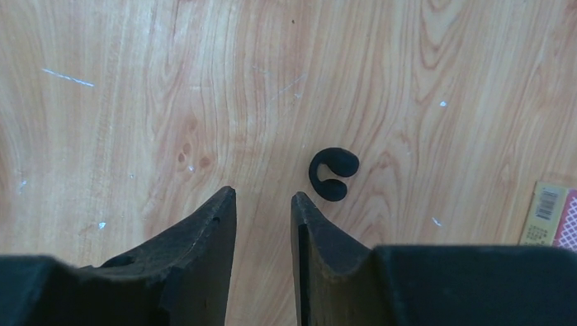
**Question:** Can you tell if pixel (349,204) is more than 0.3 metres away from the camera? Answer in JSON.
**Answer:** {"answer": false}

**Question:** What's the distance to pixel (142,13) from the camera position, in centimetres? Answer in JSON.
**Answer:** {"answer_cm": 15.8}

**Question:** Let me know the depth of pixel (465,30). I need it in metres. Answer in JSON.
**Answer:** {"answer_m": 0.185}

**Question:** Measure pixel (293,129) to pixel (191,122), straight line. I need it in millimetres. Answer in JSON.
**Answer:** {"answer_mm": 50}

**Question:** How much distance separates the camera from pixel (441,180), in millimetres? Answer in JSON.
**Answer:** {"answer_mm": 195}

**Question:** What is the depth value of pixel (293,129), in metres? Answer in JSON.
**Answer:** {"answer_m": 0.177}

